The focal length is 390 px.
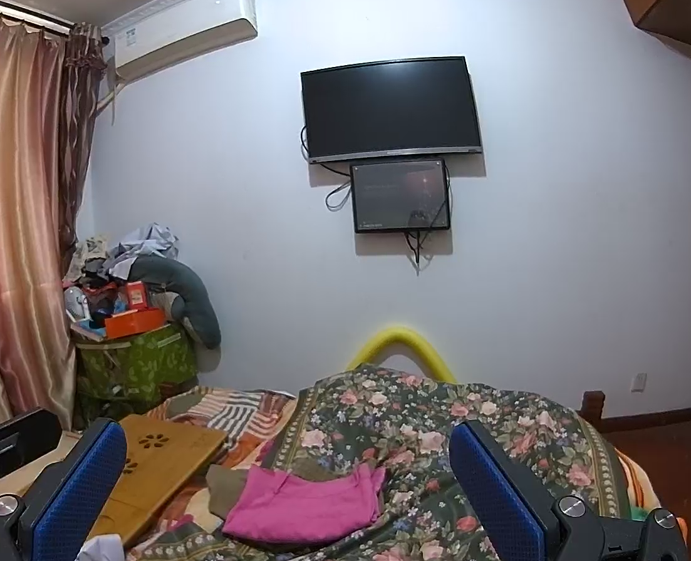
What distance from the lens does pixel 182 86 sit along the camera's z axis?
5.756 ft

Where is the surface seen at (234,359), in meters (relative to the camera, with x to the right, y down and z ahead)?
(-0.554, 0.393, 1.852)

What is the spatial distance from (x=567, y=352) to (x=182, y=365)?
1.824 meters

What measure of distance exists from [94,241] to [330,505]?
1958 mm

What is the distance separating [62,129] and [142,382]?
4.980 ft

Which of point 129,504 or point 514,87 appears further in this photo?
point 514,87

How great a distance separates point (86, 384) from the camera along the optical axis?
57.36 inches

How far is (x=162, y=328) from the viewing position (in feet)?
5.249

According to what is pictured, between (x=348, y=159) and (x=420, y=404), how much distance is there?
1.093 m

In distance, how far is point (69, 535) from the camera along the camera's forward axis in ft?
0.196

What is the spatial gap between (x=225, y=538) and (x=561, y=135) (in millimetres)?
1847

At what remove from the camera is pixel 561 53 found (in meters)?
1.387

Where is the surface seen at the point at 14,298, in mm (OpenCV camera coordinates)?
(-1455, 45, 1246)

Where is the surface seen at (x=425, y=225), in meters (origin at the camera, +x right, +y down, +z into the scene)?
(0.328, -0.226, 1.552)

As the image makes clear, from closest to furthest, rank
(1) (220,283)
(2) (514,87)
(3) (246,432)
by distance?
1. (3) (246,432)
2. (2) (514,87)
3. (1) (220,283)

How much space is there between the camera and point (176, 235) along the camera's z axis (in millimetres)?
1842

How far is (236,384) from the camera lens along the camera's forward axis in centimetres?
186.6

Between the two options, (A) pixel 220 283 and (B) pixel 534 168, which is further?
(A) pixel 220 283

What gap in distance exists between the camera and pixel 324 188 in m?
1.687

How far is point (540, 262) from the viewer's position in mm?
1542

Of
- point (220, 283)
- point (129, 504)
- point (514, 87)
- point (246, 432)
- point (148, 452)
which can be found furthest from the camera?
point (220, 283)

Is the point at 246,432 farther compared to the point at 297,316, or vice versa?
the point at 297,316

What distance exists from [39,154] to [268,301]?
146.8 centimetres
